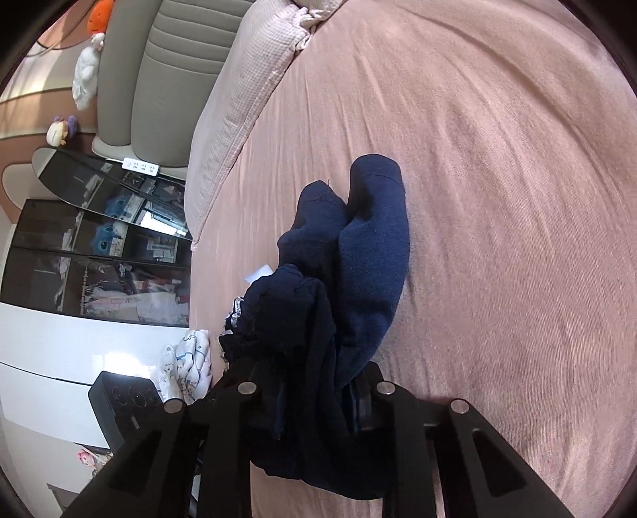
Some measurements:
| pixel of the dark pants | [358, 246] |
